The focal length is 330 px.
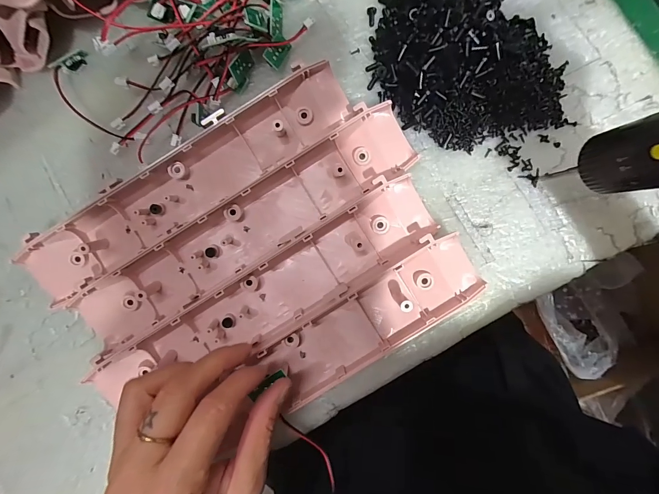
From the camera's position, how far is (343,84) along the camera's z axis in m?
0.26

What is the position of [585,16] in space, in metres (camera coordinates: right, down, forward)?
(0.192, -0.173, 0.248)

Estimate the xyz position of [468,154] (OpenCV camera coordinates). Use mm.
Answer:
(104, -70, 249)

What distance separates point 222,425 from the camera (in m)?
0.16

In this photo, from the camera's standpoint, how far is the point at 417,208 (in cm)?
24.1

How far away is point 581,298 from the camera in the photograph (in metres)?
0.85

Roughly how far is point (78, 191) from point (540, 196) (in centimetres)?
36.6

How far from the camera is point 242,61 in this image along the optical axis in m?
0.26

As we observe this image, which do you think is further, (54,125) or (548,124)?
(54,125)

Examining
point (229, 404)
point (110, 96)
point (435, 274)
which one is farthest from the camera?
point (110, 96)

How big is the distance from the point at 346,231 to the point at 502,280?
0.12 metres

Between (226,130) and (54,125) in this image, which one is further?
(54,125)

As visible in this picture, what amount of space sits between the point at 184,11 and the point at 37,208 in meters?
0.20

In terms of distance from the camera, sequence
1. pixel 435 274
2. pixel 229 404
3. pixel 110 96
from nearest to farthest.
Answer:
1. pixel 229 404
2. pixel 435 274
3. pixel 110 96

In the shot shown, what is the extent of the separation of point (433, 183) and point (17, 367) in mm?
359

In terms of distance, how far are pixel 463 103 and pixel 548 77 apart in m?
0.07

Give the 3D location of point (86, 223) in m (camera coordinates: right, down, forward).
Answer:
(-0.191, -0.019, 0.260)

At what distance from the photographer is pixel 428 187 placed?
9.92 inches

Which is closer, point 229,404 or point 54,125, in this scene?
point 229,404

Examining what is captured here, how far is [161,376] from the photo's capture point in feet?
0.59

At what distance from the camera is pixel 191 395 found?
0.17 metres

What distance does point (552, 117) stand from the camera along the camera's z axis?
0.801 feet

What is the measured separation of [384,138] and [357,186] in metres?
0.04
